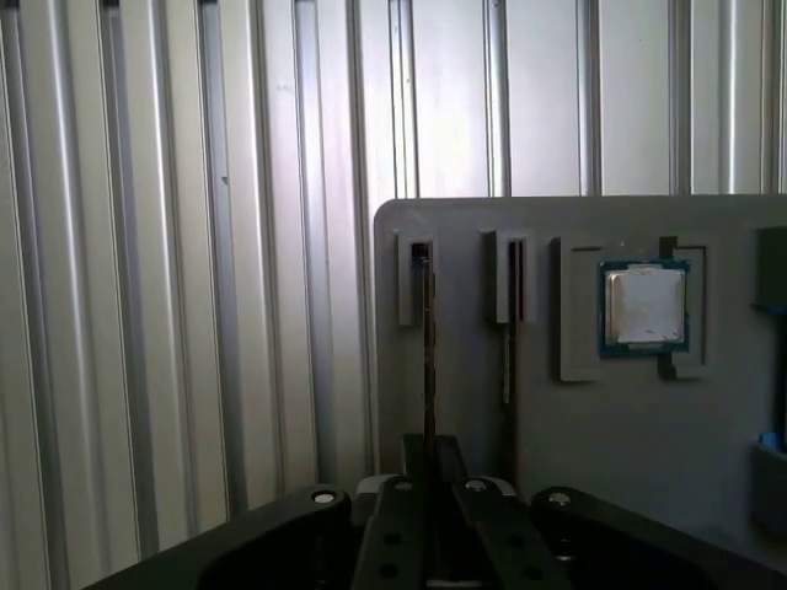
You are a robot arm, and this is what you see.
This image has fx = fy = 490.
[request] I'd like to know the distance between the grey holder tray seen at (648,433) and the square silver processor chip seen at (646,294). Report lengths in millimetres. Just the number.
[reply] 62
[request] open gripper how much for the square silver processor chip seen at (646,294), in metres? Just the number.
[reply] 0.032
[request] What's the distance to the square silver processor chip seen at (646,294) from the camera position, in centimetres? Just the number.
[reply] 19.3
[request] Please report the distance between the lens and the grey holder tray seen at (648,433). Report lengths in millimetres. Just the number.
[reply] 208
